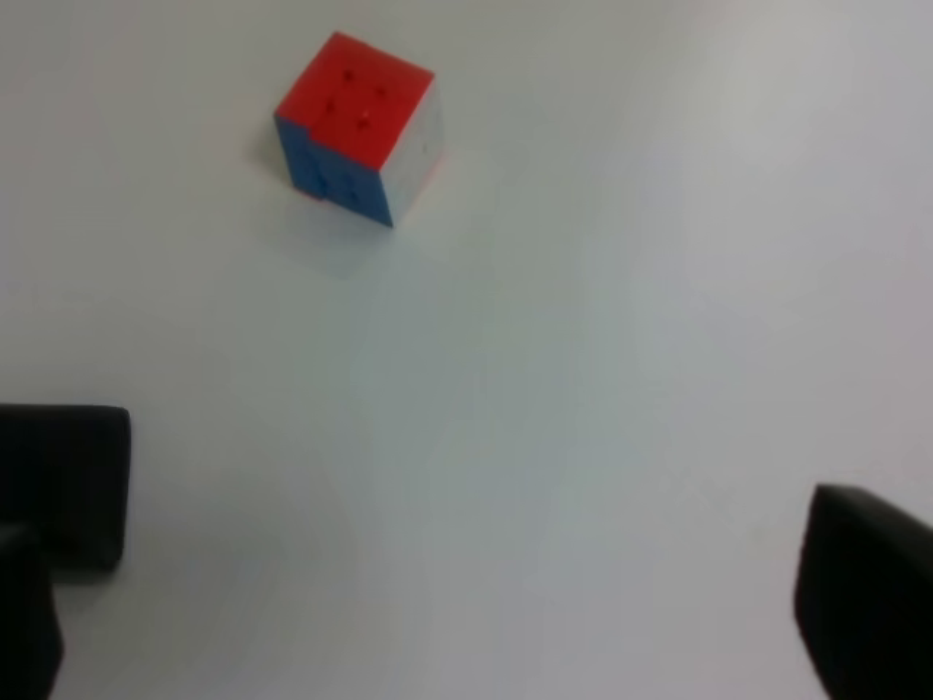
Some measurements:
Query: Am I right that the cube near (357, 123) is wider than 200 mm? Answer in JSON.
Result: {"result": false}
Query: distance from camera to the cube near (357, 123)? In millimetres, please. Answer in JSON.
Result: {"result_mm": 385}
